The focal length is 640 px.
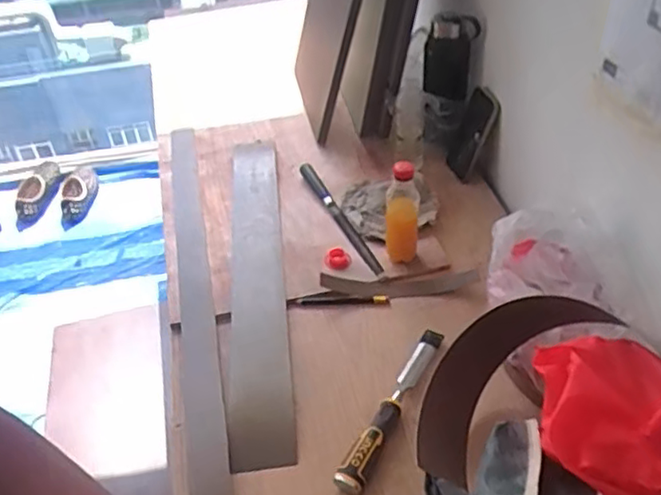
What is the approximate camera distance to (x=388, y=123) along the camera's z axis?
126.8 centimetres

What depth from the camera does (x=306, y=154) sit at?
1.27 metres

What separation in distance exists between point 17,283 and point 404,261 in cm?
148.5

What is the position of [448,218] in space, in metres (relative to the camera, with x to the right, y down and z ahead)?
(0.208, -0.051, 1.126)

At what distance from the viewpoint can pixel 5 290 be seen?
2022 millimetres

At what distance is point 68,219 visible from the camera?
7.386 ft

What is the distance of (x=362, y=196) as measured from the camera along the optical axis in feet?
3.78

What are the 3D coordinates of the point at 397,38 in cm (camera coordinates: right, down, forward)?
(12.4, -38.2, 117.5)

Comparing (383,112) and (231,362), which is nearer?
(231,362)

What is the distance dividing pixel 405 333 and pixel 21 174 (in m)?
2.03

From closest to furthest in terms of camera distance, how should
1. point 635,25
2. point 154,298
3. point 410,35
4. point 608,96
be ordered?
1. point 635,25
2. point 608,96
3. point 410,35
4. point 154,298

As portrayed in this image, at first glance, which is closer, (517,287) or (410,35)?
(517,287)

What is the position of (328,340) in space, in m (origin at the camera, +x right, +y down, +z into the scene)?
(-0.003, 0.138, 0.950)

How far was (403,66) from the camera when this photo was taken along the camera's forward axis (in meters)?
1.23

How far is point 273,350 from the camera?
3.106 feet

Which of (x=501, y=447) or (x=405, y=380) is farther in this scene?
(x=405, y=380)

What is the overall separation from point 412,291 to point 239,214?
353mm

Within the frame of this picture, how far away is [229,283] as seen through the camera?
1051mm

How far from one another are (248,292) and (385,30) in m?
0.53

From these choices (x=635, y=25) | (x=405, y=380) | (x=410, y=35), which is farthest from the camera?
(x=410, y=35)

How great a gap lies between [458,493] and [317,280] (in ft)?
1.43

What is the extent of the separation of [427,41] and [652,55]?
550 millimetres

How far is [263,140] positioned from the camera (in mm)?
1394
